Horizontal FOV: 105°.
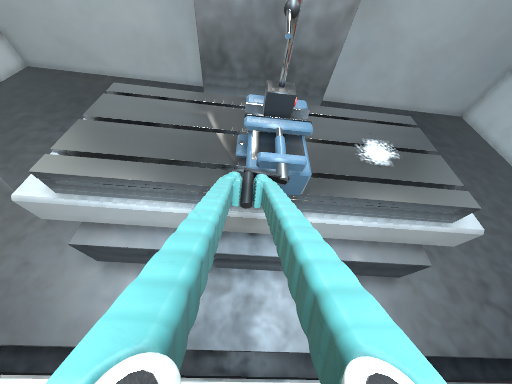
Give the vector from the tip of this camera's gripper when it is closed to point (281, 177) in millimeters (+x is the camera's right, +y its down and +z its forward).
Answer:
(56, -19, 21)

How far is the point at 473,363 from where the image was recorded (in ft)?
2.10

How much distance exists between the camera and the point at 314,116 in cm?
64.2

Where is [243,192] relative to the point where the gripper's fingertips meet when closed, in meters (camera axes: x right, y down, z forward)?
(-0.005, 0.005, -0.015)

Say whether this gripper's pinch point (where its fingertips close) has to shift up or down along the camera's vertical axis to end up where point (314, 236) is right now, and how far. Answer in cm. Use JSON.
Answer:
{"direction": "down", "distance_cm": 3.3}

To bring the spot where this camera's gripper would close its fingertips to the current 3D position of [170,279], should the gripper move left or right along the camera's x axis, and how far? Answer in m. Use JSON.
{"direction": "left", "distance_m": 0.020}

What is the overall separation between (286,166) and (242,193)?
0.10 metres

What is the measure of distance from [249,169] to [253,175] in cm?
1.2

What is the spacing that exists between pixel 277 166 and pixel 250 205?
98 mm

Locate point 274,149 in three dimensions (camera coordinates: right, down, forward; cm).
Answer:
(3.7, -8.6, 39.7)

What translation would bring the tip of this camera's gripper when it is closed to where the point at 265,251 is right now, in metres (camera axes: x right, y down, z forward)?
(0.040, 0.169, 0.241)

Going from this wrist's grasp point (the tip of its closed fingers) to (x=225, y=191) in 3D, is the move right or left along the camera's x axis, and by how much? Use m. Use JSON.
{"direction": "left", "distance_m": 0.020}

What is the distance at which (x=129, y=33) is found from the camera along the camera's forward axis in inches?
42.56

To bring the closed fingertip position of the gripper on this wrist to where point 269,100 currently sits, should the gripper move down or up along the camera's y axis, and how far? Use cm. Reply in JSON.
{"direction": "up", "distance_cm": 17.9}

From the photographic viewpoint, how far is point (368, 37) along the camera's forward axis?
106.8cm

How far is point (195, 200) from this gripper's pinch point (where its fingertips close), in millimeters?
210

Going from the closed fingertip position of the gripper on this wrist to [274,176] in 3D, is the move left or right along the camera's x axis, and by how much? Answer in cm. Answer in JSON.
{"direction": "right", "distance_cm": 4.4}

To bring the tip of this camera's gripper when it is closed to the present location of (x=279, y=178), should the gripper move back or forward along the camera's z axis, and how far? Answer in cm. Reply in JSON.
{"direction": "forward", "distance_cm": 2.2}

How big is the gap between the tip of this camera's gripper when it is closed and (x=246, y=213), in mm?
191

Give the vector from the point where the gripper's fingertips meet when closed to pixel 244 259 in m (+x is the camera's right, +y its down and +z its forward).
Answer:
(-0.019, 0.198, 0.258)
